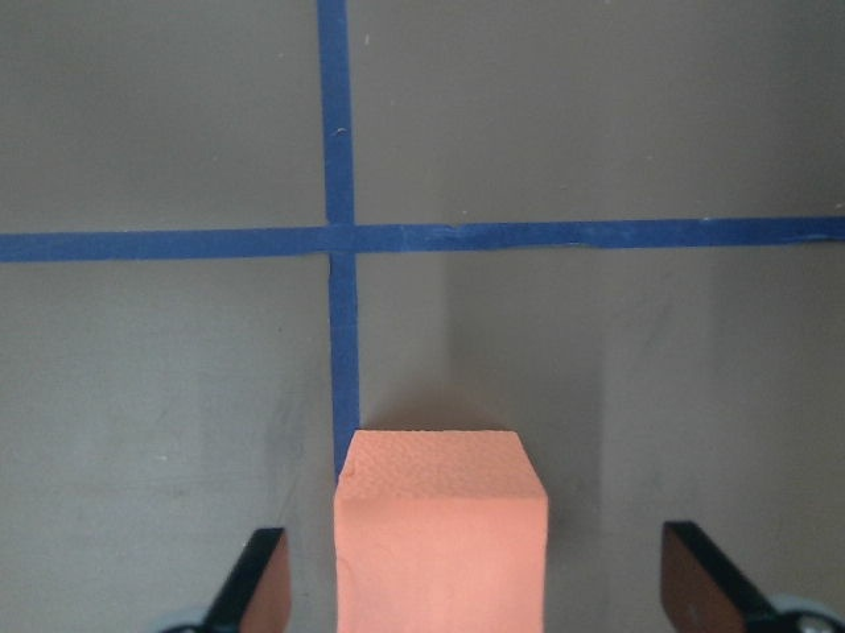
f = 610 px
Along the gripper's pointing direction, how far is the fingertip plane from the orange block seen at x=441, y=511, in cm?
Approx. 0.9 centimetres.
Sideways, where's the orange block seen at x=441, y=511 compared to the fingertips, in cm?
0.7 centimetres left to line up with the orange block seen at x=441, y=511.
